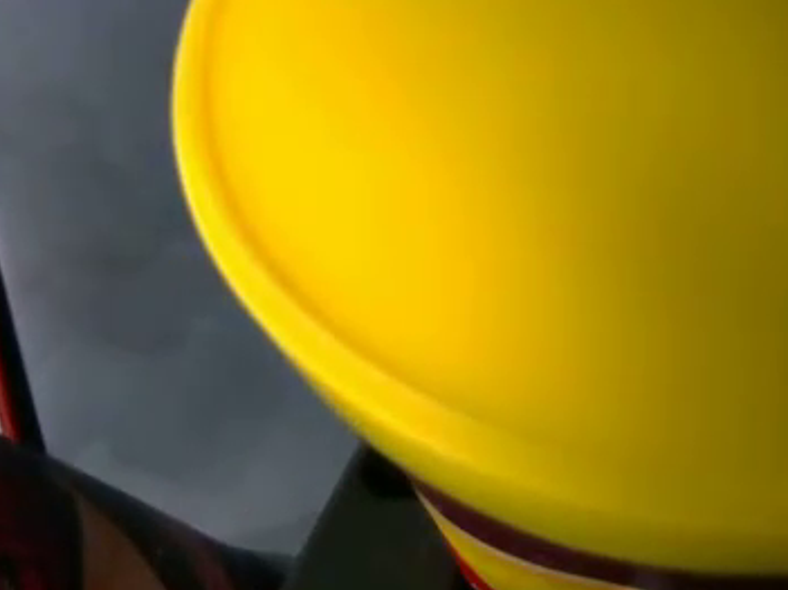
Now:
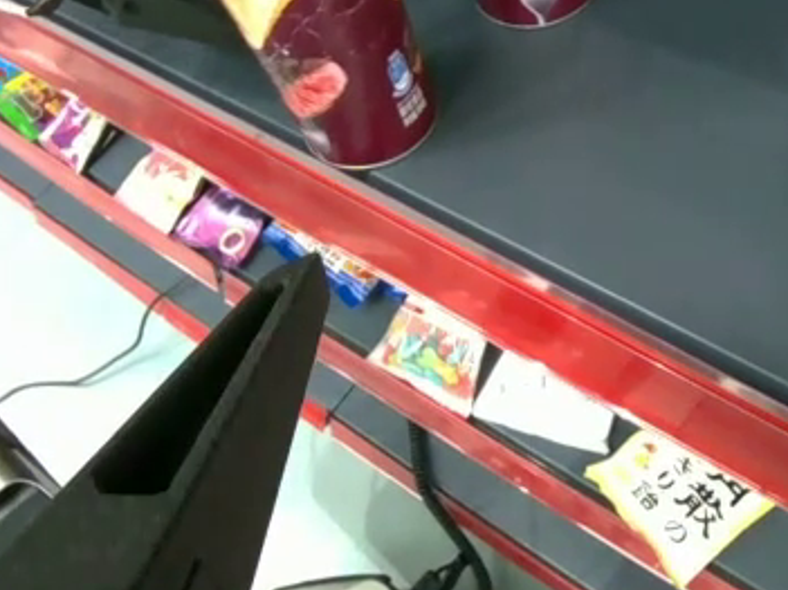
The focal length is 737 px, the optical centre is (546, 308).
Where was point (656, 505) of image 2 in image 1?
out of view
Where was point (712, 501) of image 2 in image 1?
out of view
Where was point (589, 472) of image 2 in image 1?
out of view
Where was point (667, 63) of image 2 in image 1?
out of view
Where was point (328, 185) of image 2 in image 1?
out of view
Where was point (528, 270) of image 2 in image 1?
out of view
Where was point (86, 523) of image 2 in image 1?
on the gripper
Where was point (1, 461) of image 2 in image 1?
out of view
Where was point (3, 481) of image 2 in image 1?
out of view
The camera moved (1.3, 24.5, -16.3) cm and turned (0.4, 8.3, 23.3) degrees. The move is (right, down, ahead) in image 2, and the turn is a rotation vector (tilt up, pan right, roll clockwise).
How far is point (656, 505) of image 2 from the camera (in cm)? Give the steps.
Match in image 1: out of view, so can't triangulate
Depth: about 63.0 cm
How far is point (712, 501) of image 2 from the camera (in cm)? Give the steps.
Match in image 1: out of view, so can't triangulate
Depth: about 62.5 cm
